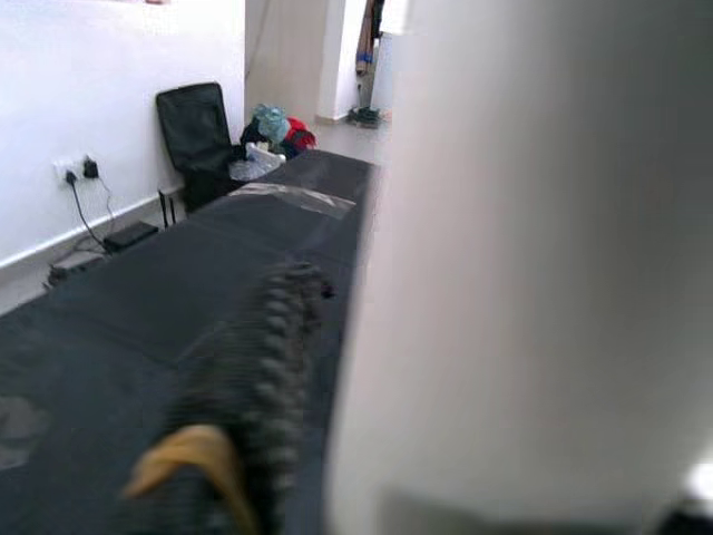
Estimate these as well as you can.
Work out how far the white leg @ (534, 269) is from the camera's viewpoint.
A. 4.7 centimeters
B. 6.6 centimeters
B. 6.6 centimeters
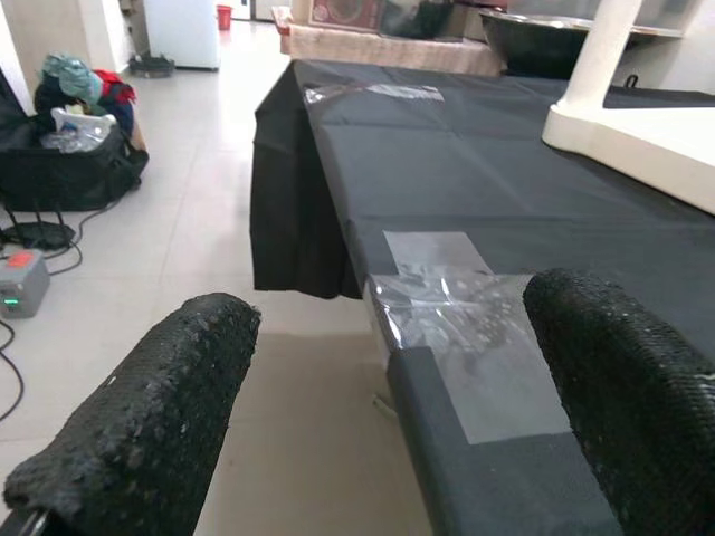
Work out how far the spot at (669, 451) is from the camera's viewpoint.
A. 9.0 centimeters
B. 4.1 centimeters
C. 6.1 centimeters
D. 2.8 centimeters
C. 6.1 centimeters
